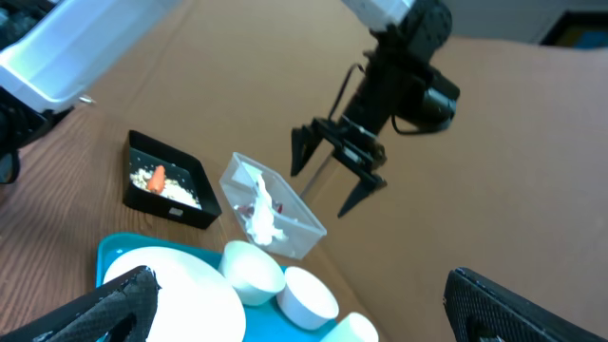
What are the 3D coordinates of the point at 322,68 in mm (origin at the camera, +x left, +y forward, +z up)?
(-67, 978, 320)

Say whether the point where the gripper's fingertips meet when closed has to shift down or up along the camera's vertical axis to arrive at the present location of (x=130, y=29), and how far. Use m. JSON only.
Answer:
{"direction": "up", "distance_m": 0.171}

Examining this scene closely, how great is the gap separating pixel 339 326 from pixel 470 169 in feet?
1.602

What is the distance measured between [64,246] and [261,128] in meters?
0.675

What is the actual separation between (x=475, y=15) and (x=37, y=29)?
8.779 ft

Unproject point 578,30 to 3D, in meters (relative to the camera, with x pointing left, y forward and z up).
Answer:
(-1.969, 2.177, 0.988)

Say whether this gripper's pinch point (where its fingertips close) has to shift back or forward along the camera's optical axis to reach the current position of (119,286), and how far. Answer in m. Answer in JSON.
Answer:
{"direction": "back", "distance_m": 0.019}

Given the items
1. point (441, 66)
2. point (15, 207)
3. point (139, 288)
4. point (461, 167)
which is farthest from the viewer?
point (441, 66)

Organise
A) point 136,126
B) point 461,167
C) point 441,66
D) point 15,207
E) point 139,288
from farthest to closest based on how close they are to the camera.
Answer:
point 441,66
point 136,126
point 461,167
point 15,207
point 139,288

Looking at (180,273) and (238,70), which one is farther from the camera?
(238,70)

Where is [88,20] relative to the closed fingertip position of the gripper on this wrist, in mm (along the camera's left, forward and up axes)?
(195, 186, 172)

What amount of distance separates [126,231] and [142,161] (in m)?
0.259

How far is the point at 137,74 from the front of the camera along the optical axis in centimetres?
79.5

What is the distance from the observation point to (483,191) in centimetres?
68.7

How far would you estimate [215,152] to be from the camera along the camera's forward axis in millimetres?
962

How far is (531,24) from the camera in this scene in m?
2.362

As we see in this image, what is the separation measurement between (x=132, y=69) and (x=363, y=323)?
78.9 centimetres

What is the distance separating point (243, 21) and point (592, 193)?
86.1 centimetres

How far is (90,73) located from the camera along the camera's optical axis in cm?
30.2

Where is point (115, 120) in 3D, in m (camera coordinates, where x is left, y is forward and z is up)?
(0.477, 0.786, 0.127)

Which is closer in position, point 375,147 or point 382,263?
point 375,147

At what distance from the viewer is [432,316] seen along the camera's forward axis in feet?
2.123

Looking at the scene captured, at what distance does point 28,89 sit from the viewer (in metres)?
0.281

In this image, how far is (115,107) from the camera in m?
0.807

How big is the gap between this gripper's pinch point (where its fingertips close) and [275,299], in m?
0.504

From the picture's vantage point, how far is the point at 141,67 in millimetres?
791

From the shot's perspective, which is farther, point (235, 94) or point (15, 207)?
point (235, 94)
